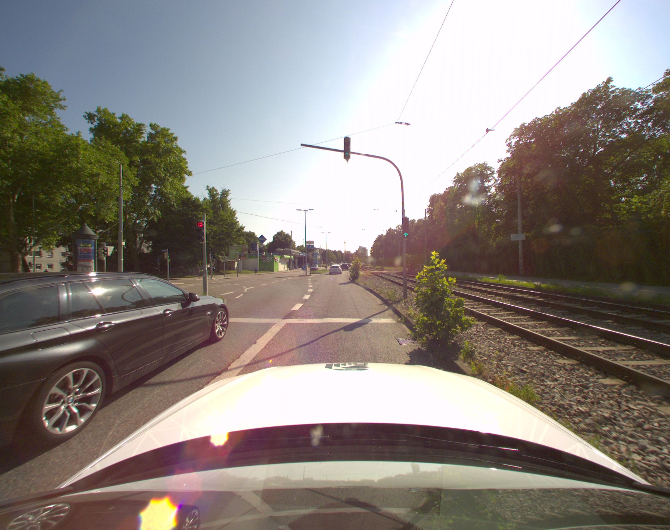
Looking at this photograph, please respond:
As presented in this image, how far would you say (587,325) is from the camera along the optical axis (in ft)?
19.9

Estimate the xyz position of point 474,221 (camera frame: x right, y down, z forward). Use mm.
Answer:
(19957, -6149, 37152)

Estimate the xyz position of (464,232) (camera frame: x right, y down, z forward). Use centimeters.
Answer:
(1805, -449, 3616)

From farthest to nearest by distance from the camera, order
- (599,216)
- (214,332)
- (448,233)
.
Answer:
(448,233) > (599,216) > (214,332)

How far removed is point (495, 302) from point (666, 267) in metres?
8.88

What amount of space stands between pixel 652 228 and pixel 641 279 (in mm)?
2437

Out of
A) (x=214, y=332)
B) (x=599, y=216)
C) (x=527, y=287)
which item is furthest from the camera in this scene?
(x=599, y=216)

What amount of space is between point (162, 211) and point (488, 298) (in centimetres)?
4965

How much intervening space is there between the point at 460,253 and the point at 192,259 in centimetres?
4179

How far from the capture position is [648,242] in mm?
11872

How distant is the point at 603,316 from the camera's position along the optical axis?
660 cm

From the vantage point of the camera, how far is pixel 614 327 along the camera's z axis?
228 inches

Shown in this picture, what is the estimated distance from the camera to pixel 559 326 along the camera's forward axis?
603 centimetres

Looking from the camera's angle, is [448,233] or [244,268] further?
[244,268]

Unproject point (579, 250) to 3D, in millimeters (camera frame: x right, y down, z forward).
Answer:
(14831, -891, 15573)

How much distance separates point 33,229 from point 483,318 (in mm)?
40005

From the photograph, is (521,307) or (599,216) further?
(599,216)

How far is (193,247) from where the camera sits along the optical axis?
152 ft

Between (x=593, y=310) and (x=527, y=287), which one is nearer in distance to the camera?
(x=593, y=310)

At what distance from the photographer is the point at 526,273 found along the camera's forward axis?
67.9 ft

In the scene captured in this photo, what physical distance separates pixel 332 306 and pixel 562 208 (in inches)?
701

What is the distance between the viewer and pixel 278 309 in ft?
30.3

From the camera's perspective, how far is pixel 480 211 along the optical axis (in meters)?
37.3
